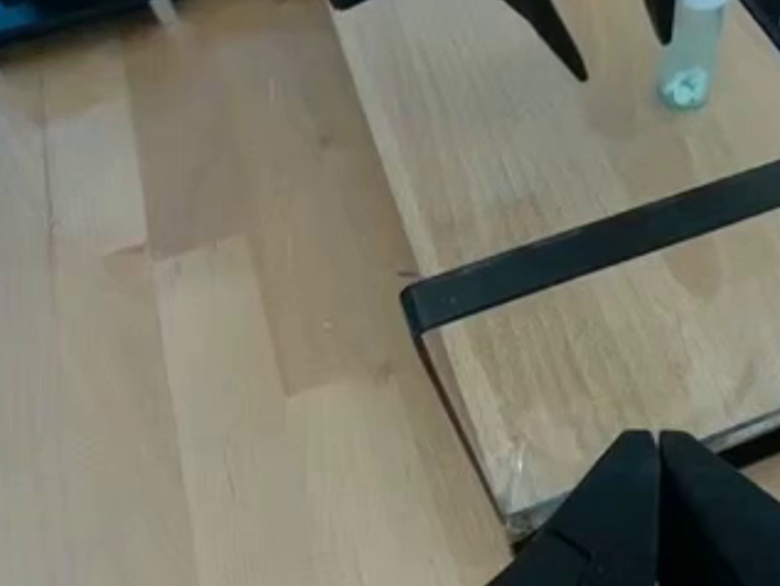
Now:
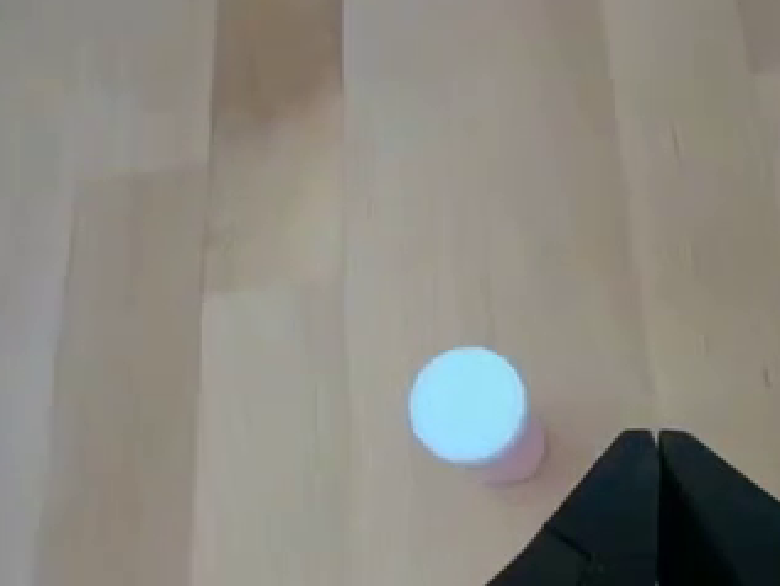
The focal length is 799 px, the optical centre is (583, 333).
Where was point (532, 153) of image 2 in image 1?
[111, 505]
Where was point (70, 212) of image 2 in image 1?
out of view
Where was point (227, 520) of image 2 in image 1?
out of view
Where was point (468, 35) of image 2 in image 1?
[56, 419]
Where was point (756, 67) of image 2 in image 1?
[287, 392]
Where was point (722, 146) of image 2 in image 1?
[263, 461]
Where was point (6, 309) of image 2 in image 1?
out of view
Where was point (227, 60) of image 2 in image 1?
out of view
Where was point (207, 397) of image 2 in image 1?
out of view
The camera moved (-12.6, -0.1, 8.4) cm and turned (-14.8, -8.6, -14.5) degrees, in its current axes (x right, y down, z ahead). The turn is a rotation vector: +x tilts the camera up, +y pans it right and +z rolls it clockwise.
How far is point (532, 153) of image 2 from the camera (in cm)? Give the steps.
In image 1: (111, 505)
Lens distortion: small
With the camera's turn undone = (111, 505) rotated by (14.8, 8.6, 14.5) degrees = (261, 194)
Shift in x = 261 - 532 = -271 px
Pixels from centre = 261 - 583 = -322 px
Depth = (focal length * move right - pixels from centre * move ahead) / shift = (799 * (-12.6) - (-322) * 8.4) / (-271) = (-10067.4 - (-2704.8)) / (-271) = -7362.6 / (-271) = 27.2 cm
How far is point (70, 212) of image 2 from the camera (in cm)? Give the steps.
In image 1: out of view, so can't triangulate
Depth by eye: about 27.0 cm
